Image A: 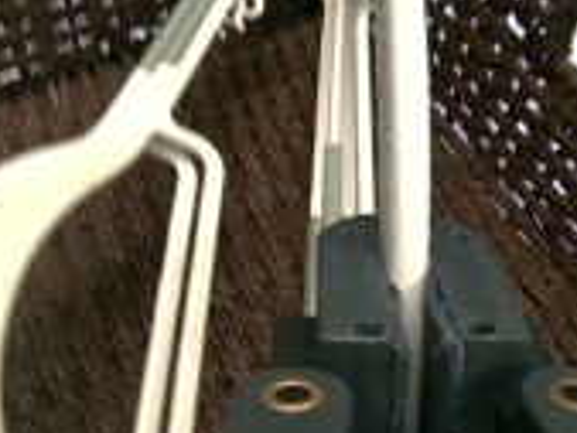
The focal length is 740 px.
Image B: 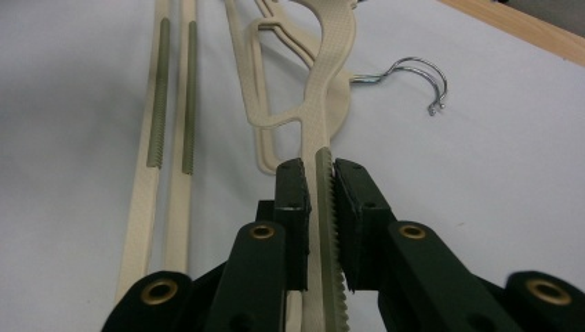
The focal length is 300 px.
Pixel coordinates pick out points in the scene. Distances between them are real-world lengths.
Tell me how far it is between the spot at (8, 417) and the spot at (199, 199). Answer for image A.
Roughly 0.101 m.
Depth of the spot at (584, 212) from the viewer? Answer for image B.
It's about 0.198 m away.
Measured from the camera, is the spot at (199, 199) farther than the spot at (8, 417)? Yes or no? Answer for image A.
Yes.
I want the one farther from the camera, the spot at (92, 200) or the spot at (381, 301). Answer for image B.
Farther: the spot at (92, 200)
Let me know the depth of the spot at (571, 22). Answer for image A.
0.227 m from the camera.
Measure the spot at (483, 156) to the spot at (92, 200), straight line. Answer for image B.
I'd say 0.261 m.
